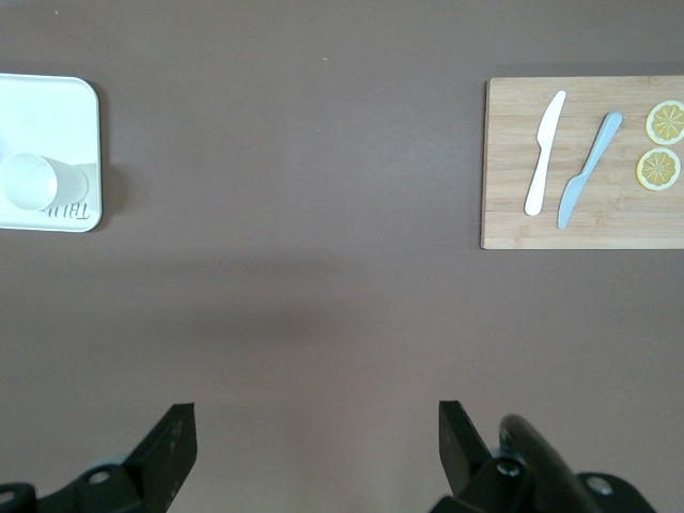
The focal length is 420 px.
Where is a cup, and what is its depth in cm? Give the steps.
Pixel: (36, 182)
Endpoints: (43, 157), (43, 208)
Apparent span = 208 - 157 = 51 px
Real span ≈ 6.8 cm
Distance = focal length · real span / apparent span = 420 · 6.8 / 51 = 56.0 cm
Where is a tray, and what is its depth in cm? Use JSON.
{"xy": [50, 114], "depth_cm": 59.3}
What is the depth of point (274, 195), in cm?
60.8
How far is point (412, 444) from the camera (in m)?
0.66
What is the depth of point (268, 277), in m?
0.62
